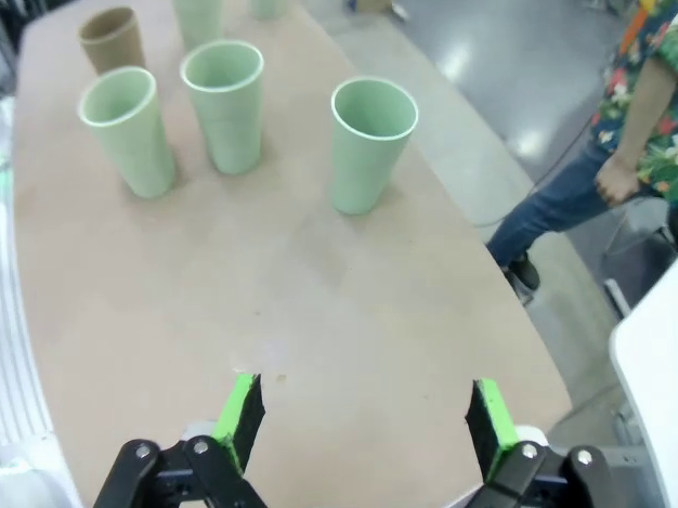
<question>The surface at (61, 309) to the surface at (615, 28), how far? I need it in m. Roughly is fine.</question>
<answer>5.1</answer>
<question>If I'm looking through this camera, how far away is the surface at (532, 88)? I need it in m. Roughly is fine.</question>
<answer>2.1</answer>
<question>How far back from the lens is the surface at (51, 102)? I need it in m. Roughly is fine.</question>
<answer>0.5</answer>
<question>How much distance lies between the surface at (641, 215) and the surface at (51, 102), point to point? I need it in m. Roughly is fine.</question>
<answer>2.7</answer>
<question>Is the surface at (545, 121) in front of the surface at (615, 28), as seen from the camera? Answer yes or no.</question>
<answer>Yes</answer>
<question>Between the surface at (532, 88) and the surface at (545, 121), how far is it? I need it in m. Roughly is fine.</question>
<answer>0.3</answer>
